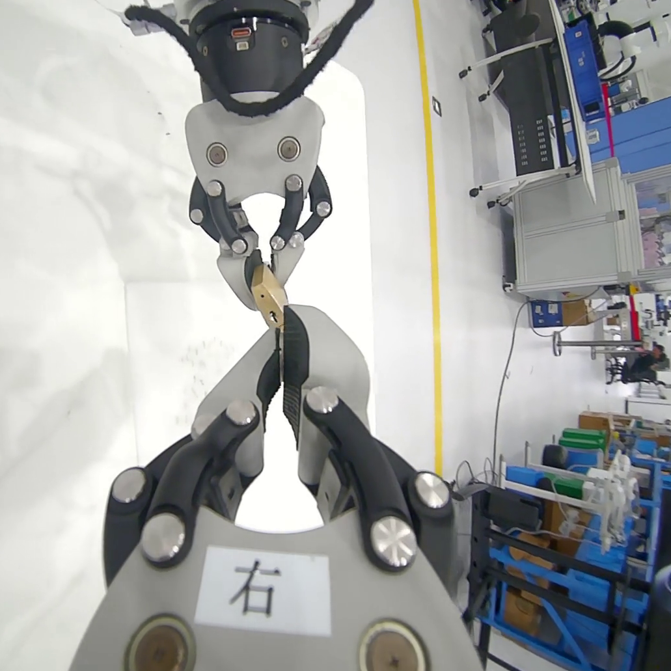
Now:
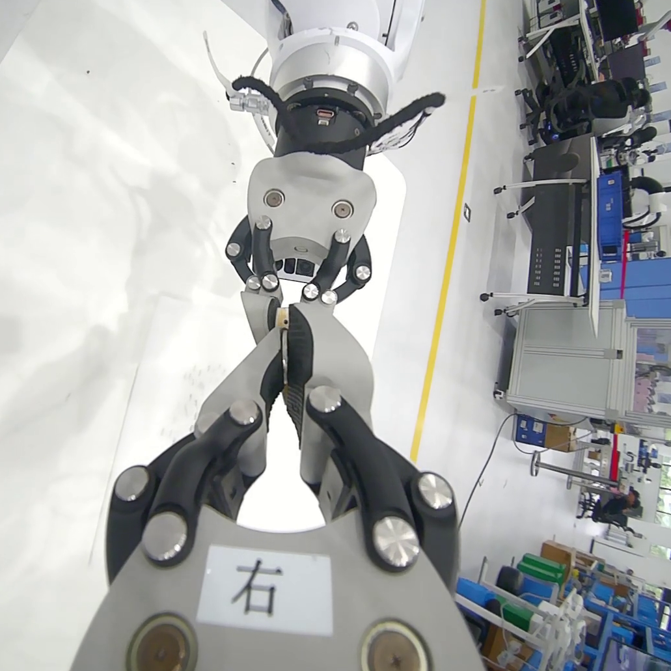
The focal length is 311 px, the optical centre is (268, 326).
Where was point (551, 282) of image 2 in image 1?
[539, 157]
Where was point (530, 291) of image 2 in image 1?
[519, 173]
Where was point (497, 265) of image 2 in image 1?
[480, 155]
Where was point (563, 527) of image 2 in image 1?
[595, 396]
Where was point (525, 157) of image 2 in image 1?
[483, 30]
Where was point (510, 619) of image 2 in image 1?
[563, 491]
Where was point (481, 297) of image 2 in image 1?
[471, 193]
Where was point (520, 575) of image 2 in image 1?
[564, 449]
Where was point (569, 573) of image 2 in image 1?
[610, 436]
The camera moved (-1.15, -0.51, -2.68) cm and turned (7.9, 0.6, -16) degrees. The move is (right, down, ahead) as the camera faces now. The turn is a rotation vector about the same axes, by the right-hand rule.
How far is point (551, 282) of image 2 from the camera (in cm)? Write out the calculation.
In image 1: (539, 157)
Lens distortion: too large to triangulate
Estimated depth: about 226.5 cm
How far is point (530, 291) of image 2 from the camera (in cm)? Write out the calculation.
In image 1: (519, 173)
Lens distortion: too large to triangulate
Estimated depth: about 235.9 cm
